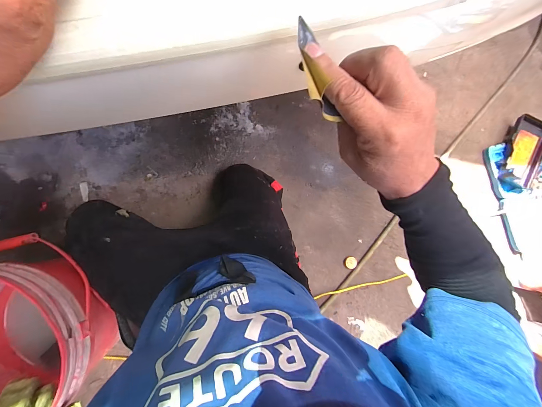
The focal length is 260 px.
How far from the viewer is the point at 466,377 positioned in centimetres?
21.1

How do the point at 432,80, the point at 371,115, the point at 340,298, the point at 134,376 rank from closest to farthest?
the point at 371,115 < the point at 134,376 < the point at 340,298 < the point at 432,80

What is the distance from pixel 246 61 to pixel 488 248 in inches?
13.94

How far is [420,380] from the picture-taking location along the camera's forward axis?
0.215 m

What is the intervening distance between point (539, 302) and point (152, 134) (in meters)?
1.568

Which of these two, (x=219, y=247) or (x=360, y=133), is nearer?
(x=360, y=133)

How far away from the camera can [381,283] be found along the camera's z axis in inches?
34.42

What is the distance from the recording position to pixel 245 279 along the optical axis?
0.424 metres

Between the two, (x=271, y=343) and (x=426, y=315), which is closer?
(x=271, y=343)

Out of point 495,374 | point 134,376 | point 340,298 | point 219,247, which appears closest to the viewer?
point 495,374

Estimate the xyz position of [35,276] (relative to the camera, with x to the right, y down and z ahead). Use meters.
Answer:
(-0.426, 0.131, 0.467)

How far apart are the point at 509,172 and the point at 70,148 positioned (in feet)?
4.860

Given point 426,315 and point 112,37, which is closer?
point 112,37

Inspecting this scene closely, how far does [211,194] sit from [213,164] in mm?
97

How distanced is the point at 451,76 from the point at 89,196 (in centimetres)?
133.8

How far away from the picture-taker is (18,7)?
0.127 meters

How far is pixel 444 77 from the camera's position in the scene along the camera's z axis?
98.2 centimetres

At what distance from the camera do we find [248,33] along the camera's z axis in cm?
21.6

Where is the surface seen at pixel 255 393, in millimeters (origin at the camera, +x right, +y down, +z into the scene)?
(-11, 137, 186)

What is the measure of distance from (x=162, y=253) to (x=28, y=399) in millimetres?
330

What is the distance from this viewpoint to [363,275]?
34.07 inches

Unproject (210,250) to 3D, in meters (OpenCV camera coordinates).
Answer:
(-0.136, 0.104, 0.579)

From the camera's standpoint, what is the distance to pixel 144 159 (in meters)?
0.807
